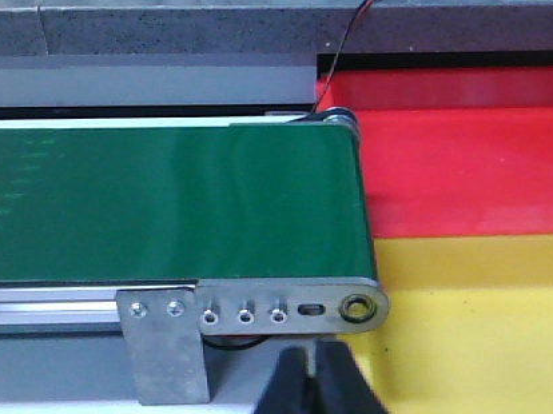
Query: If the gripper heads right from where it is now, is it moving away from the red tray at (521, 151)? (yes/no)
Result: no
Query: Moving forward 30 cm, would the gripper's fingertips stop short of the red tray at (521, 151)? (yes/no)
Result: yes
